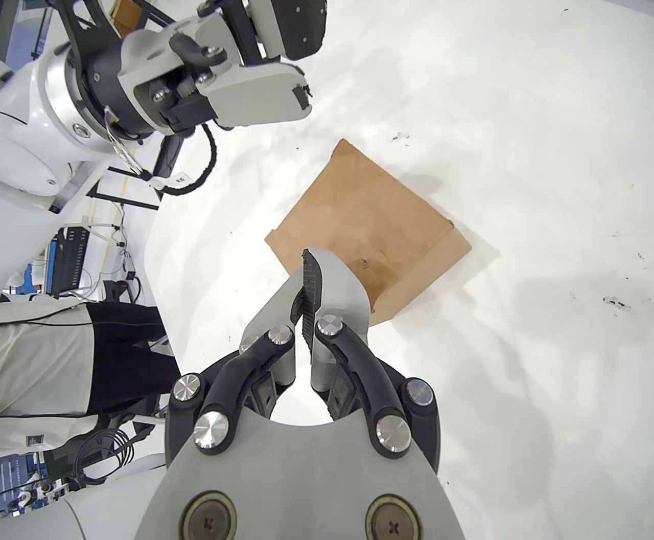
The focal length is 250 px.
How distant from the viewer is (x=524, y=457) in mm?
136

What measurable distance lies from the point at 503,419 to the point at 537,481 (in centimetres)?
4.0

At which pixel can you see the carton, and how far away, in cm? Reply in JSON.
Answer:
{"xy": [367, 219], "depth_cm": 13.0}

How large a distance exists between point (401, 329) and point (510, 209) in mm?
112

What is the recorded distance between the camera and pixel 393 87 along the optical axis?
0.21 metres

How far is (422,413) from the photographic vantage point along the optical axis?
6.5 centimetres

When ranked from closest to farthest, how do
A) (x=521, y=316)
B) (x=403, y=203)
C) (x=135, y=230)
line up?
(x=403, y=203) < (x=521, y=316) < (x=135, y=230)

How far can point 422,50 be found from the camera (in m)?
0.19

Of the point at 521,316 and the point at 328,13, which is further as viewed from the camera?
the point at 328,13

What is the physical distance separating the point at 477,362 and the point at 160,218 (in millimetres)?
582

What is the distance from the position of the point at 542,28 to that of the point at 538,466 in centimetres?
27.8

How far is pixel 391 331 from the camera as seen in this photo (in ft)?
0.64

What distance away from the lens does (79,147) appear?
6.47 inches

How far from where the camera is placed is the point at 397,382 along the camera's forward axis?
0.249 feet

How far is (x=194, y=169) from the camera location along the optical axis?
1.393 ft

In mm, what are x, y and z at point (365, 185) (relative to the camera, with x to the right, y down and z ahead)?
(28, -41, 131)

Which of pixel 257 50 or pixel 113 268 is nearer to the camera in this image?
pixel 257 50

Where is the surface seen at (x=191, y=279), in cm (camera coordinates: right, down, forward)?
(-20.5, 3.0, 41.2)
